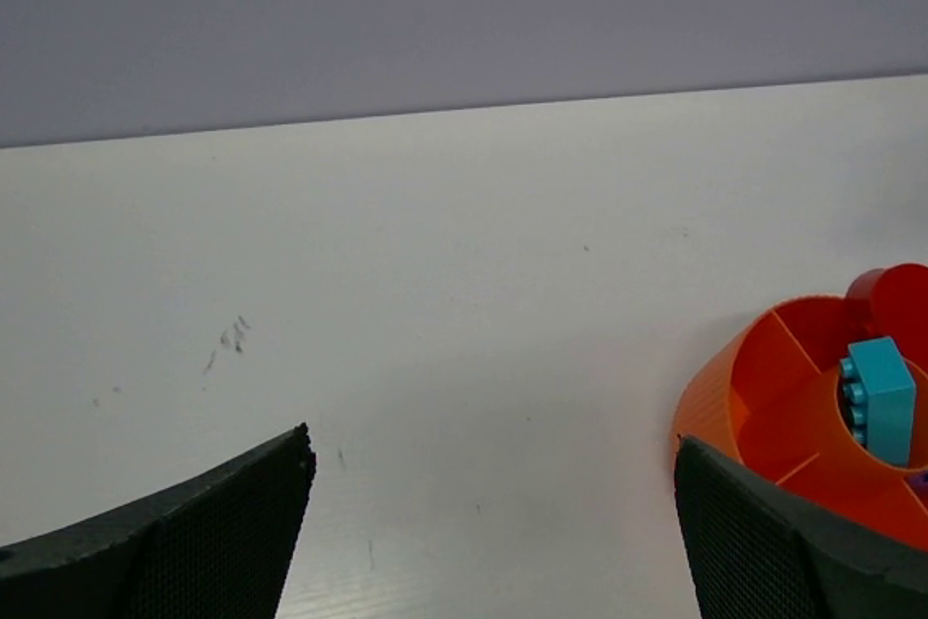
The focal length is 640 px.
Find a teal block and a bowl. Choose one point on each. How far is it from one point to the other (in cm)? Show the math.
Teal block: pixel (882, 398), depth ~ 27.7 cm
Bowl: pixel (716, 406), depth ~ 32.2 cm
Gap in the image plane ~ 5.9 cm
Depth gap = 32.2 - 27.7 = 4.5 cm
Distance = sqrt(gap in the image plane**2 + depth gap**2) = sqrt(5.9**2 + 4.5**2) = 7.4 cm
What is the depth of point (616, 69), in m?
0.512
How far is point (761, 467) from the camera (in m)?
0.353
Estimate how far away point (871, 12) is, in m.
0.529
